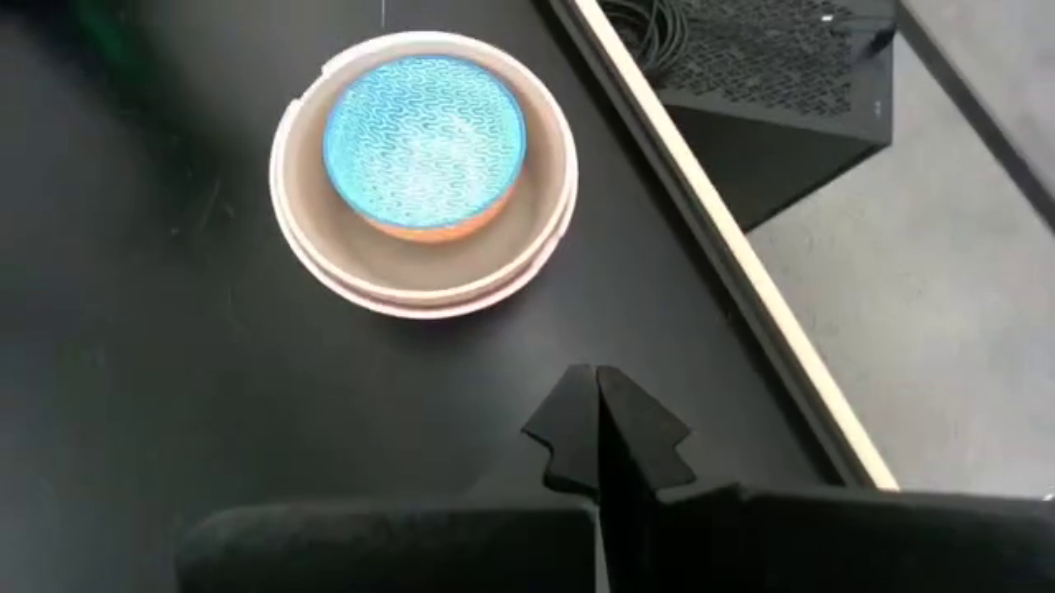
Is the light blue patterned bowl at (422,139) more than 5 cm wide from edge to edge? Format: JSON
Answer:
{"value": true}
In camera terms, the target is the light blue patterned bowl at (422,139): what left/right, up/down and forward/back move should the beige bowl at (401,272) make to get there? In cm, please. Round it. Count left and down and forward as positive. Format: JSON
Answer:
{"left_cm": -1, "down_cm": -8, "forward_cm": 0}
